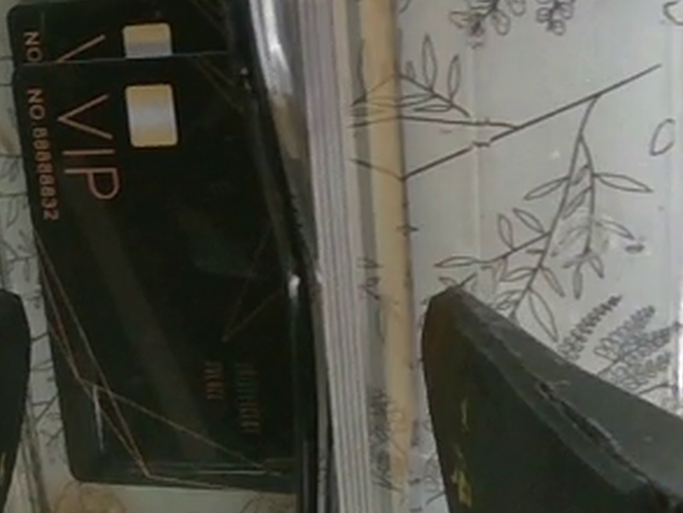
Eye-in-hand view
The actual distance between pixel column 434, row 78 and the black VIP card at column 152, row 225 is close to 57 mm.
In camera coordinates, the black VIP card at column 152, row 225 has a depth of 183 mm.
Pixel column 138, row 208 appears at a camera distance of 183 mm.
